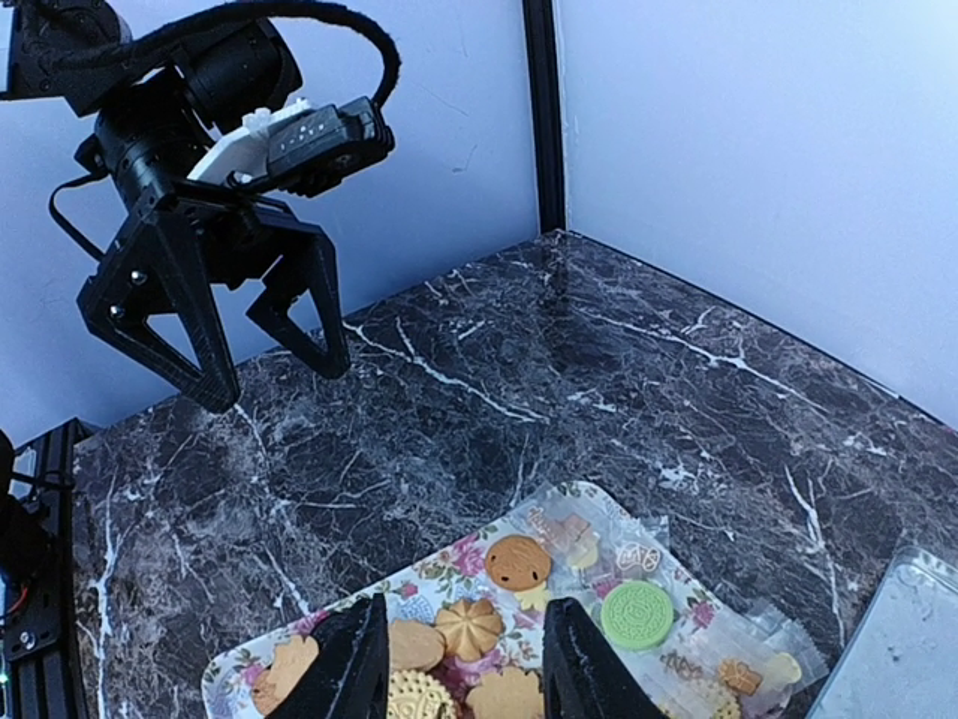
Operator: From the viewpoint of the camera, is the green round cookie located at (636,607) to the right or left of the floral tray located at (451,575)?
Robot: right
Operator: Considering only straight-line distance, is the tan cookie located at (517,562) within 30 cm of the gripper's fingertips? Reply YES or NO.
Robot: YES
